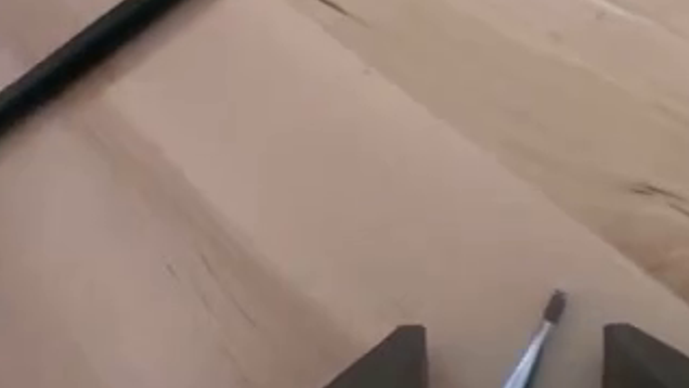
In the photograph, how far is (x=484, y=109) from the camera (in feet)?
0.356

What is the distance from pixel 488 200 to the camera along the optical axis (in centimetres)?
10.1

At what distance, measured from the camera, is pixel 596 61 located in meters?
0.110

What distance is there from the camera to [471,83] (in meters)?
0.111

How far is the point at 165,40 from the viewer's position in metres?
0.126

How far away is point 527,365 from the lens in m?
0.090

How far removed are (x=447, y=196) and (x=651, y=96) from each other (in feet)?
0.120

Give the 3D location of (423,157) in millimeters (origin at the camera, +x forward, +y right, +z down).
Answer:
(106, 12, -5)

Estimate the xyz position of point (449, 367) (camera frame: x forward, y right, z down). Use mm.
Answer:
(91, 14, 23)

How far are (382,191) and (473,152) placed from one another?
15mm

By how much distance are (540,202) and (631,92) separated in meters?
0.025

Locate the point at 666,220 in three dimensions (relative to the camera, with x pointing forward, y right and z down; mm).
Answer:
(96, 46, 4)

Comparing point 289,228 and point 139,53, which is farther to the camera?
point 139,53

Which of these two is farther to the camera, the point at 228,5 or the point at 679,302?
the point at 228,5

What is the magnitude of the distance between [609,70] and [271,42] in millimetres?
55

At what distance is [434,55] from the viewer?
0.115m

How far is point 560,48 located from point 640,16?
1.5 cm

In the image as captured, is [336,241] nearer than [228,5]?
Yes

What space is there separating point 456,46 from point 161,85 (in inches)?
1.92

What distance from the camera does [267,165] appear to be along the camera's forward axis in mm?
109

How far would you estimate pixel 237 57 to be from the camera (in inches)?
4.75
